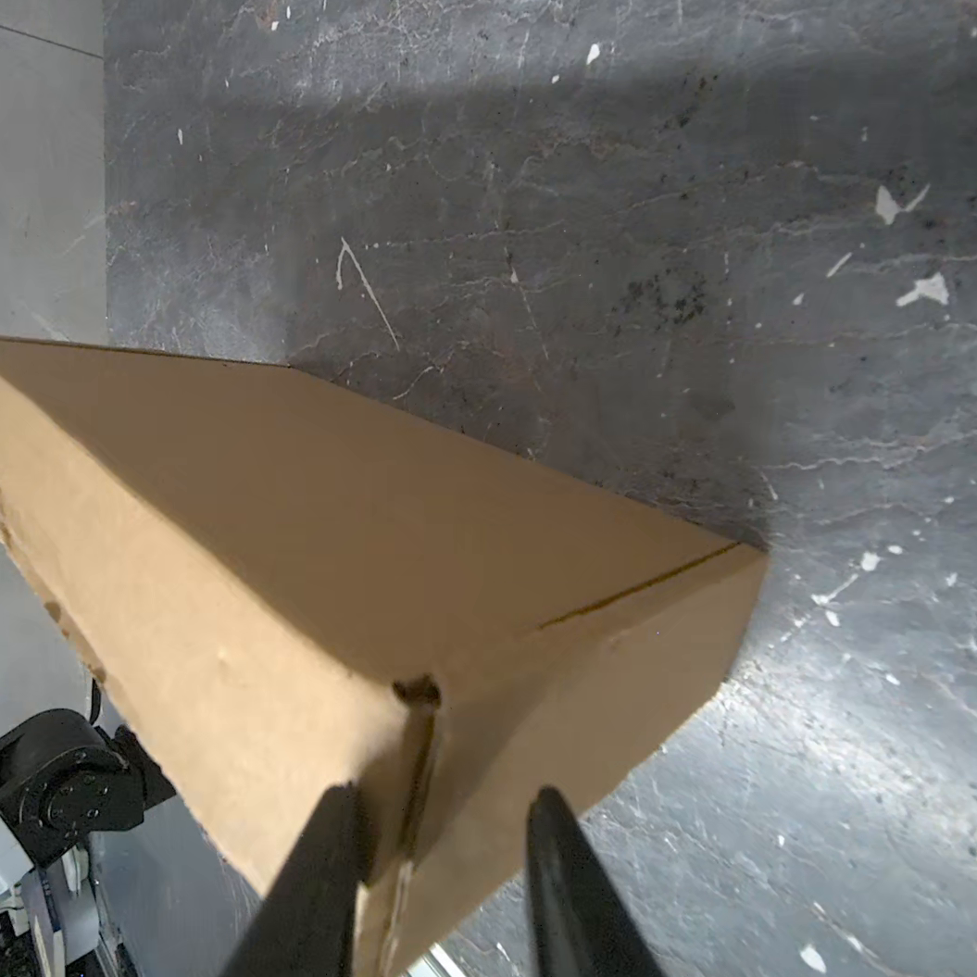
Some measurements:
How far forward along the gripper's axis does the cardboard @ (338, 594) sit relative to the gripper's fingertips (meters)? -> Something like 0.028 meters.
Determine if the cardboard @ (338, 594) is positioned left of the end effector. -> yes
